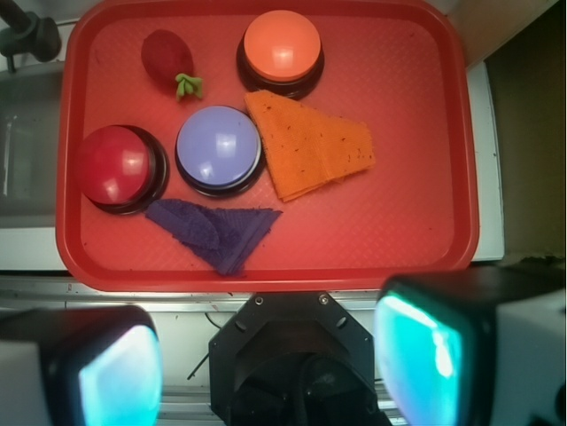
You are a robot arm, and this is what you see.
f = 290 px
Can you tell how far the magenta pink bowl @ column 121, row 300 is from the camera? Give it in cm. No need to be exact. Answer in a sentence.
I don't see a magenta pink bowl.
Locate a red button with one point.
column 116, row 165
Point to a red tray, then give the depth in cm.
column 416, row 240, 32 cm
how far away is the point at column 346, row 315 from the camera in this shot
Give it in cm. No need to be exact. Answer in a sentence.
It's about 29 cm away.
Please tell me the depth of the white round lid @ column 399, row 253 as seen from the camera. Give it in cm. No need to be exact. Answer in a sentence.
I can't find the white round lid in this picture.
What is the distance between the camera and the point at column 150, row 241? Give it in cm. No need to be exact. Answer in a sentence.
I'd estimate 31 cm.
Is an orange button in the frame? Reply YES or NO.
YES
Guess how far the plush strawberry is from the lens. Give it in cm. No need to be exact. Answer in a sentence.
I'd estimate 28 cm.
